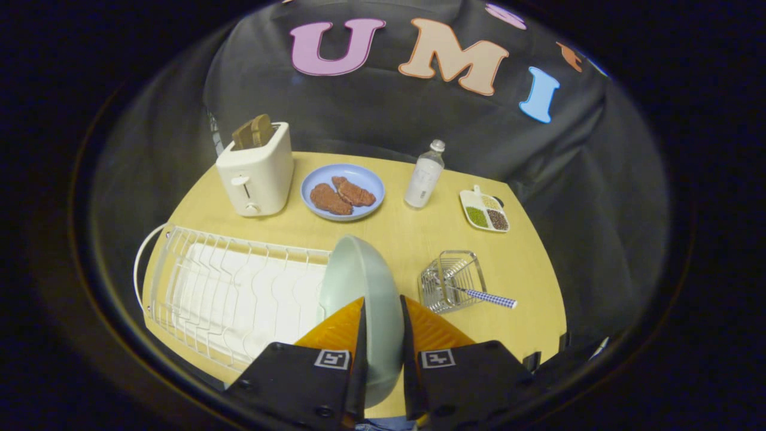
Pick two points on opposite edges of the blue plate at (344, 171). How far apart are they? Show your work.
True size ≈ 20.3 cm
Edge pixels: (301, 192), (385, 192)
Apparent size = 385 − 301 = 84 px
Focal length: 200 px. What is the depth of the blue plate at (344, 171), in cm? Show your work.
Depth = focal length × true size / apparent size = 200 × 20.3 / 84 = 48.3 cm
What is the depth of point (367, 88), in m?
0.50
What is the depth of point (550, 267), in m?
0.45
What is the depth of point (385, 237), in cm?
40.8
